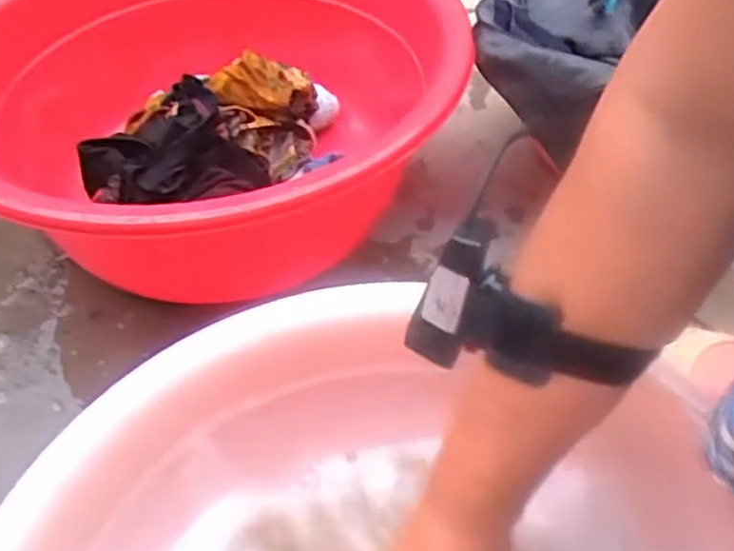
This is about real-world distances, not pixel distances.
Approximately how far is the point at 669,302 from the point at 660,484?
17.0 centimetres

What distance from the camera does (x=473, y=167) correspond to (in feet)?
2.454

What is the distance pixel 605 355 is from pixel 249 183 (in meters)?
0.414

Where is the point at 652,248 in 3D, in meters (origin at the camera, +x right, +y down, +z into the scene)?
(0.115, -0.011, 0.293)

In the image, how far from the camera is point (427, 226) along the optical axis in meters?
0.699

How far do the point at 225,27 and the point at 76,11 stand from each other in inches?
6.31

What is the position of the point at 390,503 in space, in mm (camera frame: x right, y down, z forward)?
(15, 144, 465)

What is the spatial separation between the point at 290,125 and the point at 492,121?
231mm

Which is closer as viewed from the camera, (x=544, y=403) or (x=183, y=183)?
(x=544, y=403)

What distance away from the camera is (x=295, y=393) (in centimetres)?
44.3

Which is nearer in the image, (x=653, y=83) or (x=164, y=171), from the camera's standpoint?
(x=653, y=83)

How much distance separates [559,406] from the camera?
1.082 ft

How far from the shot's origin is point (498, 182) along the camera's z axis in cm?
72.3

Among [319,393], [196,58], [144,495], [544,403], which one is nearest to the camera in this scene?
[544,403]

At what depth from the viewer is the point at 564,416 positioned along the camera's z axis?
1.087ft

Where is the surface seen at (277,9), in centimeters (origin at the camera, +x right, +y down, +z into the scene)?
(-9.8, -29.1, 79.1)

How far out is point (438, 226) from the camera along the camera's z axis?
0.704 metres

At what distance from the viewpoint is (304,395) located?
0.445m

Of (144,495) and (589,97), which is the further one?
(589,97)

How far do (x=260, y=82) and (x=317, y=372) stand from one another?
1.087ft

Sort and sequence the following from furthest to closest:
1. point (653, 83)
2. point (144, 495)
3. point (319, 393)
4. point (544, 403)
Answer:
point (319, 393), point (144, 495), point (544, 403), point (653, 83)

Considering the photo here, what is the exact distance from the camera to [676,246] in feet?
0.956

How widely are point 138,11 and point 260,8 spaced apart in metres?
0.128
